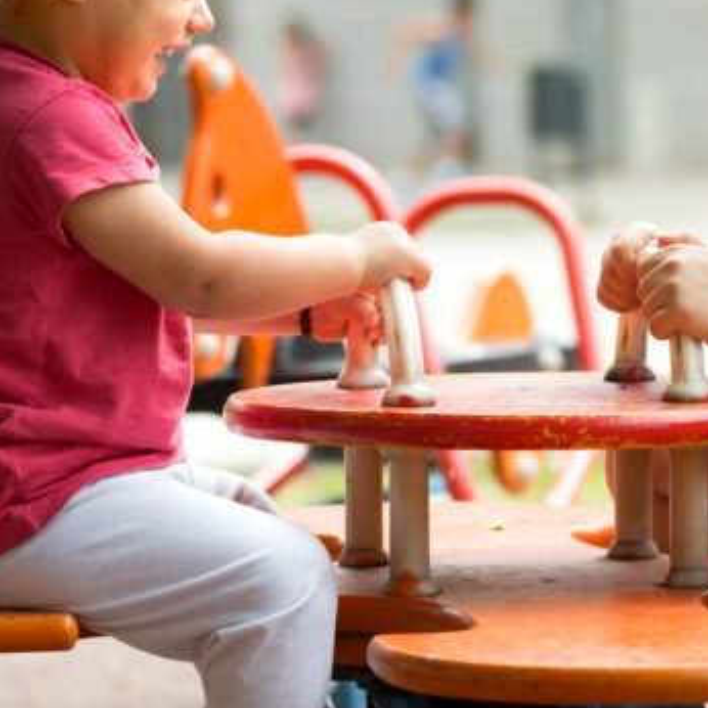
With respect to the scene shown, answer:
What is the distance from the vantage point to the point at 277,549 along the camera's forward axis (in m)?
2.88

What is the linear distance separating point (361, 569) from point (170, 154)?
28577 mm

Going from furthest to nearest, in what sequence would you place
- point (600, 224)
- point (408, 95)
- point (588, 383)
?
point (408, 95)
point (600, 224)
point (588, 383)

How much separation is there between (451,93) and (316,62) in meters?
4.60

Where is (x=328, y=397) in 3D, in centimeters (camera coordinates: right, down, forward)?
(-3, 5, 314)

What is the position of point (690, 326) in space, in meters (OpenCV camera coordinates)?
(0.34, -0.03, 2.94)

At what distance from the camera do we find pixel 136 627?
291cm

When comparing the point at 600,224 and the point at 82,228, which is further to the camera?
the point at 600,224

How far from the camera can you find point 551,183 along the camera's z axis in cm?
2539

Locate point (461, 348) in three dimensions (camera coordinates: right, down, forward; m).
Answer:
(0.23, -0.01, 6.25)

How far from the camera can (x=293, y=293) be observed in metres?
3.01

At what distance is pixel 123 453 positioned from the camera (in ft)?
9.73

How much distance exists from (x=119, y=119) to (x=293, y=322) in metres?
0.69

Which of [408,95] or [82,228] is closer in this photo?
[82,228]

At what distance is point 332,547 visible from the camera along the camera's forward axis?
3418mm

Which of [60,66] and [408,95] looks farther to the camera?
[408,95]

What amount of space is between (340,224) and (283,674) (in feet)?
54.8

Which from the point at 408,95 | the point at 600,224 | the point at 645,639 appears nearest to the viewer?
the point at 645,639

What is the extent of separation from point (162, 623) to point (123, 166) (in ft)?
1.51

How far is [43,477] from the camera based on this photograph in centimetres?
292

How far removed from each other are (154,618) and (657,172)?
2480 cm

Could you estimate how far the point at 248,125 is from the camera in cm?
543

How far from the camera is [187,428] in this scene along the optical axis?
9.21m
